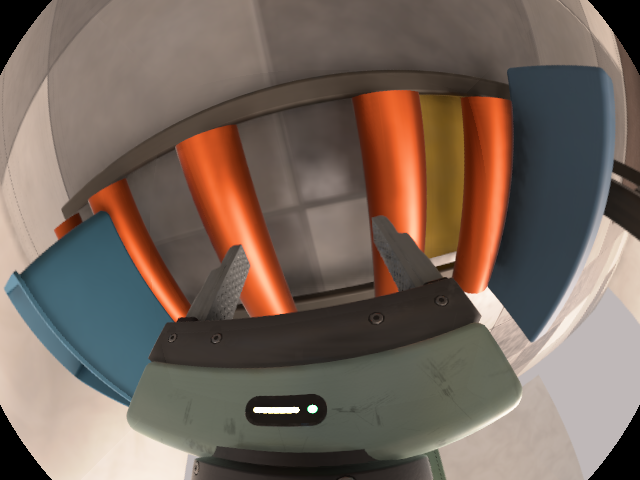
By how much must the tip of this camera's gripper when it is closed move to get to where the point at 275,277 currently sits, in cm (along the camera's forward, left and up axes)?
(6.6, 3.7, -3.7)

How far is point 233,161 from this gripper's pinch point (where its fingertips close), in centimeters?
9.0

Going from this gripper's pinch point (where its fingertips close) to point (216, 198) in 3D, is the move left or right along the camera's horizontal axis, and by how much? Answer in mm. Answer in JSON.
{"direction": "left", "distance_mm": 75}

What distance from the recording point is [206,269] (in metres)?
0.331

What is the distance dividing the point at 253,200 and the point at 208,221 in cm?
4.4

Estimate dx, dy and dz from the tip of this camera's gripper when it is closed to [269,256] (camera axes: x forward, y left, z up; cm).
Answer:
(5.6, 4.1, -1.4)

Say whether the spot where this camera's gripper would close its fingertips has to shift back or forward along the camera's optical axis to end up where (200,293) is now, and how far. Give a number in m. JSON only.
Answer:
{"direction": "back", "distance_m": 0.048}

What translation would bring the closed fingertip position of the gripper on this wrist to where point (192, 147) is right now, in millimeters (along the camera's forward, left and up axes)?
(-15, 90, 73)

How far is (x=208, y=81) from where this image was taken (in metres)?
0.196

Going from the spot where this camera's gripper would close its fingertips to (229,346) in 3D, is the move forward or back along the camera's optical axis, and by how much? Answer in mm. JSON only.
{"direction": "back", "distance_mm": 96}

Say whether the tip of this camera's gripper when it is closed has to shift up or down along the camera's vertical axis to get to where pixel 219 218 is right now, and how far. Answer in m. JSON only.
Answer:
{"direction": "up", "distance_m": 0.020}

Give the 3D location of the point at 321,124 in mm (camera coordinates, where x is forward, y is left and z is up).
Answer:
(237, -2, 140)

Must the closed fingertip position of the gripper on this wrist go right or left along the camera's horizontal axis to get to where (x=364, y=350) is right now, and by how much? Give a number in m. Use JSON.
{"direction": "right", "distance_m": 0.020}

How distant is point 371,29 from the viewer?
0.173 m

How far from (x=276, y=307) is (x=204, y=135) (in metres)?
0.183

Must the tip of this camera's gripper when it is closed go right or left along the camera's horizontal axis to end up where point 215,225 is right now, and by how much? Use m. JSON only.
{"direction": "left", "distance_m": 0.081}

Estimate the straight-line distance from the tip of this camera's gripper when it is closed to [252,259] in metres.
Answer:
0.070

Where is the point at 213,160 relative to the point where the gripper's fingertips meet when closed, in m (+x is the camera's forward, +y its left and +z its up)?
(-0.006, 0.074, 0.064)

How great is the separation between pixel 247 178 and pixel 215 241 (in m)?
0.064

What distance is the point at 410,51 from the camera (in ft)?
0.613
